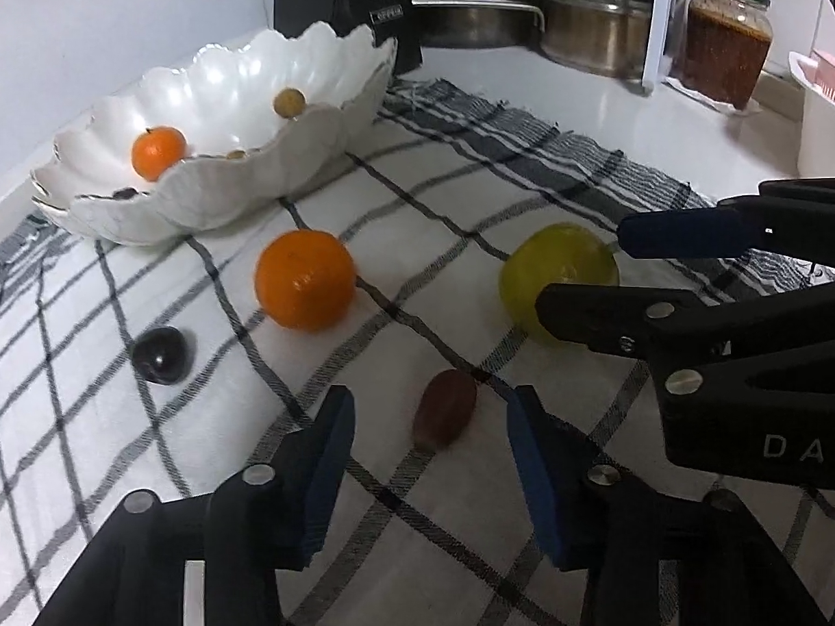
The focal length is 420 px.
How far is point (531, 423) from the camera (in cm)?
9.2
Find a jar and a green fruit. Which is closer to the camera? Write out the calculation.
Jar: at (729, 34), depth: about 29.0 cm
Green fruit: at (562, 253), depth: about 14.8 cm
Depths: 14.8 < 29.0
Closer to the camera: green fruit
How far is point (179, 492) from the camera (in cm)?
13.0
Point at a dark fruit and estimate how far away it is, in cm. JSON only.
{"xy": [159, 353], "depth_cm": 15.3}
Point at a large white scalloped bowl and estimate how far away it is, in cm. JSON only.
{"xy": [220, 98], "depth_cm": 33.9}
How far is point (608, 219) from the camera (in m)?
0.224
